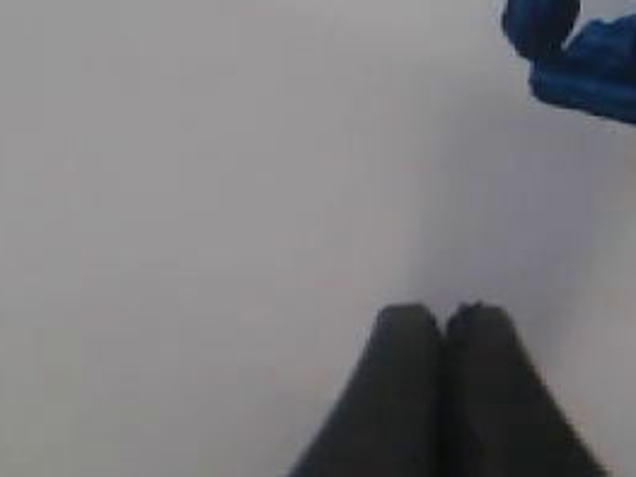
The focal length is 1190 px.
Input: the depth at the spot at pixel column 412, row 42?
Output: 151 mm
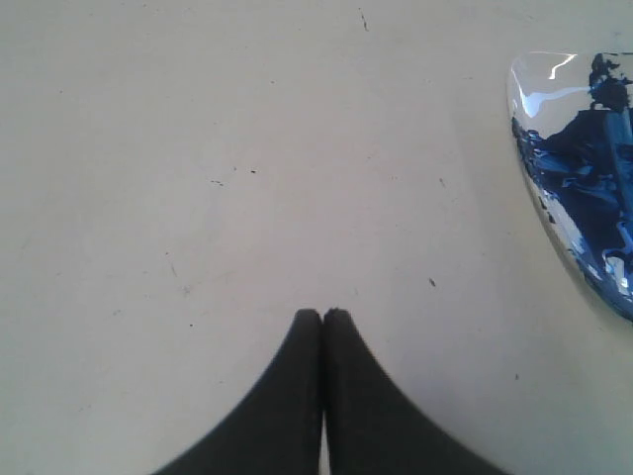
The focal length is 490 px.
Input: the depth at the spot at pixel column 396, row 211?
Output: 293 mm
